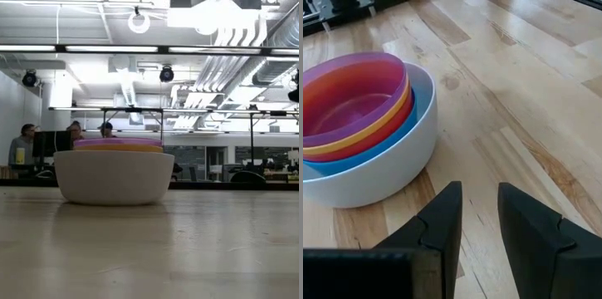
The purple bowl at (335, 99), left or right of the fingertips, and how much?
left 13 centimetres
Tell me the sideways distance I'd have to cover to line up with the white bowl at (380, 166).
left 7 centimetres
How far is the purple bowl at (335, 99) beyond where the jaws currently end, along the gripper axis?
18 centimetres
How far past the fingertips, in the pointing direction, is the white bowl at (380, 166)?
8 centimetres
